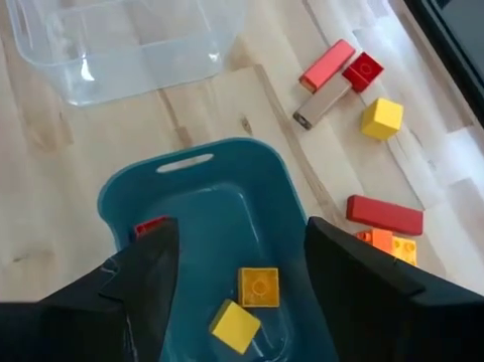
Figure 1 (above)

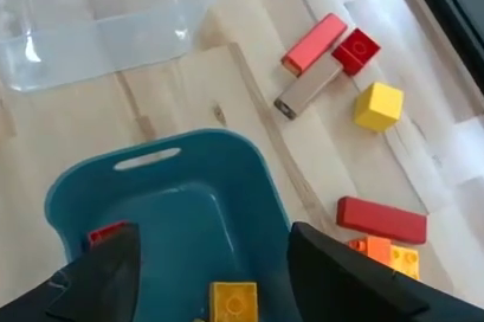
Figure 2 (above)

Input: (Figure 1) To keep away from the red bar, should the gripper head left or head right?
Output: left
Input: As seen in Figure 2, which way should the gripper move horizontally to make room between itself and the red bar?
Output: left
